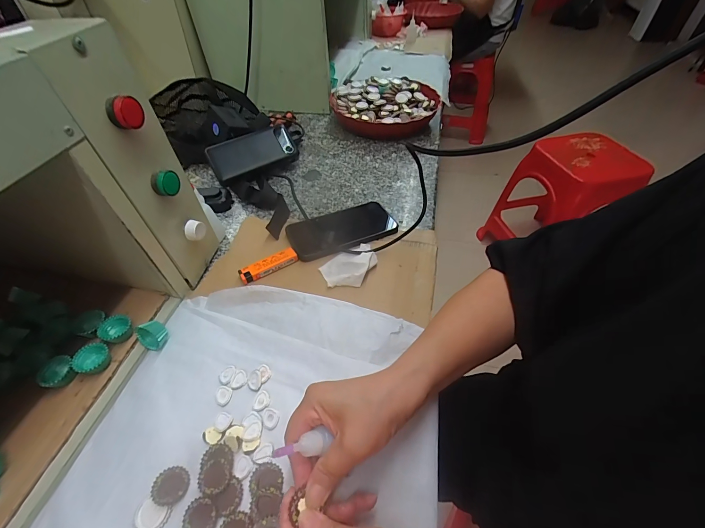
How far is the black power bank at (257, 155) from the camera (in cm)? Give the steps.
Endpoints: (212, 168), (292, 139)
Actual size ≈ 16.0 cm
Apparent size = sqrt((292 - 212)^2 + (168 - 139)^2) = 85 px
Focal length ≈ 320 px
Depth = focal length * actual size / apparent size = 320 * 16.0 / 85 = 60.2 cm
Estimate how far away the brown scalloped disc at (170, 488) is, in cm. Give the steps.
Endpoints: (170, 466), (170, 506)
Actual size ≈ 3.4 cm
Apparent size = 506 - 466 = 40 px
Depth = focal length * actual size / apparent size = 320 * 3.4 / 40 = 27.2 cm
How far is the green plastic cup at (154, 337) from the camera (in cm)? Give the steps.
Endpoints: (136, 334), (168, 334)
Actual size ≈ 3.7 cm
Apparent size = 168 - 136 = 32 px
Depth = focal length * actual size / apparent size = 320 * 3.7 / 32 = 37.0 cm
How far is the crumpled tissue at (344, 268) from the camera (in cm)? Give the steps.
Endpoints: (326, 282), (376, 256)
Actual size ≈ 7.8 cm
Apparent size = sqrt((376 - 326)^2 + (282 - 256)^2) = 56 px
Depth = focal length * actual size / apparent size = 320 * 7.8 / 56 = 44.6 cm
